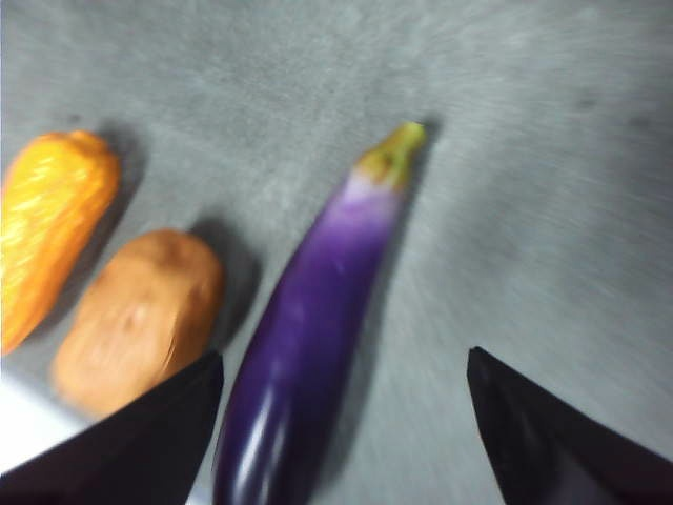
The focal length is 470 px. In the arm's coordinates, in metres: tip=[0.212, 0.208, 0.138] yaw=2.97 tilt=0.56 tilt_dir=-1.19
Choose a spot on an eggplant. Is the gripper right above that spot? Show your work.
Eggplant: pixel (305, 337)
Spot straight below the gripper: (415, 335)
Offset right in the image ~ -0.039 m
Offset up in the image ~ 0.001 m
Image right, in the arm's axes = (cos(yaw), sin(yaw)) = (cos(2.97), sin(2.97)) = (-0.985, 0.171)
Image up, in the arm's axes = (-sin(yaw), cos(yaw)) = (-0.171, -0.985)
Move = offset right * image right + offset up * image up = -0.039 * (-0.985, 0.171) + 0.001 * (-0.171, -0.985) = (0.038, -0.008) m
New position = tip + move = (0.212, 0.208) + (0.038, -0.008) = (0.250, 0.200) m
Distance to move = sqrt(0.038**2 + (-0.008)**2) = 0.039 m
Lined up (within 0.02 m)? 0.039 >= 0.02, so no
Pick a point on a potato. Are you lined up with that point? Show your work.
Potato: pixel (136, 317)
Spot straight below the gripper: (415, 335)
Offset right in the image ~ -0.114 m
Offset up in the image ~ 0.008 m
Image right, in the arm's axes = (cos(yaw), sin(yaw)) = (cos(2.97), sin(2.97)) = (-0.985, 0.171)
Image up, in the arm's axes = (-sin(yaw), cos(yaw)) = (-0.171, -0.985)
Move = offset right * image right + offset up * image up = -0.114 * (-0.985, 0.171) + 0.008 * (-0.171, -0.985) = (0.111, -0.027) m
New position = tip + move = (0.212, 0.208) + (0.111, -0.027) = (0.323, 0.181) m
Distance to move = sqrt(0.111**2 + (-0.027)**2) = 0.114 m
Lined up (within 0.02 m)? 0.114 >= 0.02, so no
